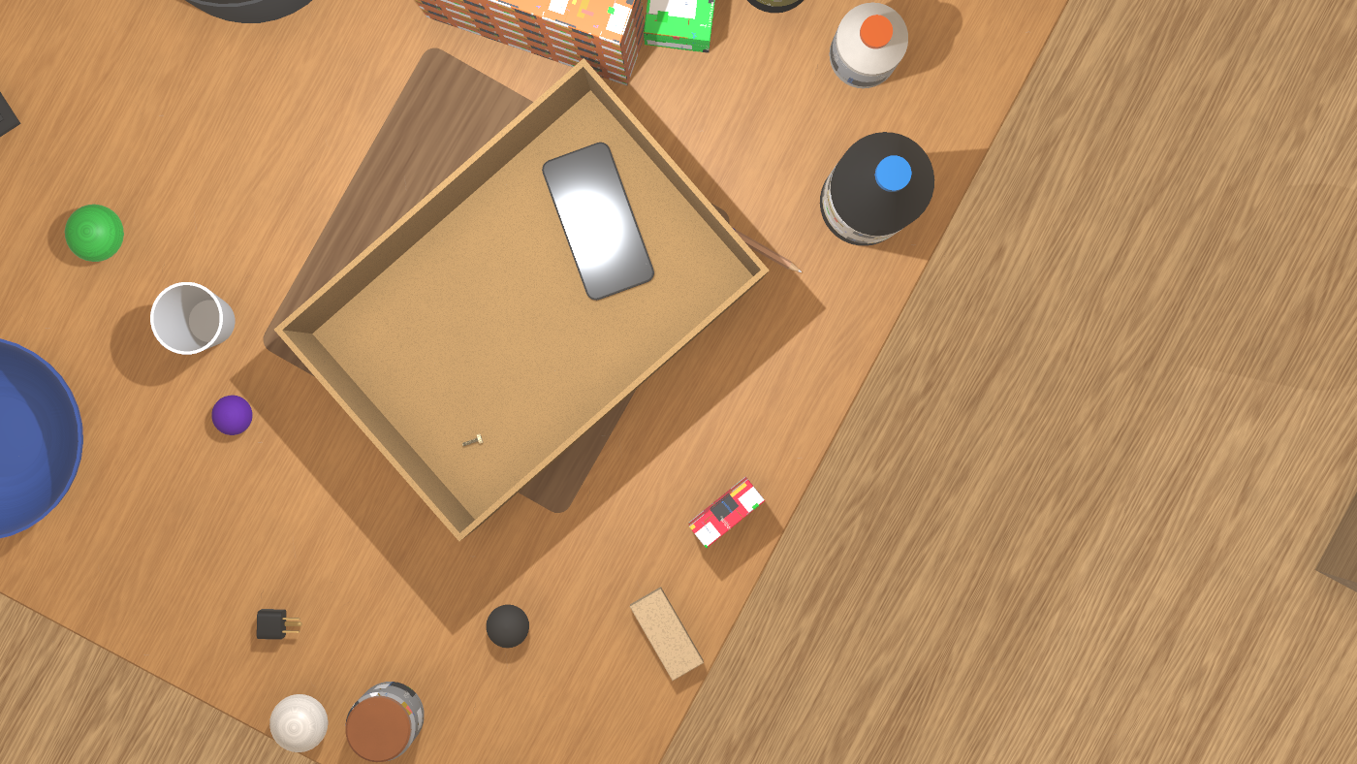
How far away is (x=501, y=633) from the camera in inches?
84.96

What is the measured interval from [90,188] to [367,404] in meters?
0.36

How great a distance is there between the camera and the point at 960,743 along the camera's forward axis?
3.12 metres

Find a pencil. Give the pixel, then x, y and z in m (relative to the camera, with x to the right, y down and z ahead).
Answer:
(768,252), at (0.089, -0.129, 2.191)

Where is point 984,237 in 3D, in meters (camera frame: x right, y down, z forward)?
(0.433, -0.205, 3.116)

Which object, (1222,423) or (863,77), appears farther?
(1222,423)

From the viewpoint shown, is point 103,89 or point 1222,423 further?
point 1222,423

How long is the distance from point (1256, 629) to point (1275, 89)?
0.77m

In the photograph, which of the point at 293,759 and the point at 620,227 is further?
the point at 293,759

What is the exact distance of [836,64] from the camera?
215.2cm

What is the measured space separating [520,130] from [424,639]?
52.1 cm

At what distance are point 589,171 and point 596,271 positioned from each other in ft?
0.33

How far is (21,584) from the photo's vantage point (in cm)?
220.0

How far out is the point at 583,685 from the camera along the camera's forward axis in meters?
2.20

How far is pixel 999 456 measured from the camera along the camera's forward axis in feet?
10.23

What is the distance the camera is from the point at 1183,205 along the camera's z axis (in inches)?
122.68

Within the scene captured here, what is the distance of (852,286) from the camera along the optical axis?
7.215 feet

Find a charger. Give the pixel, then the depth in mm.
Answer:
[274, 623], 2172 mm

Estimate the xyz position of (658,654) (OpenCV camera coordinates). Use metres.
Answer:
(-0.020, 0.270, 2.174)
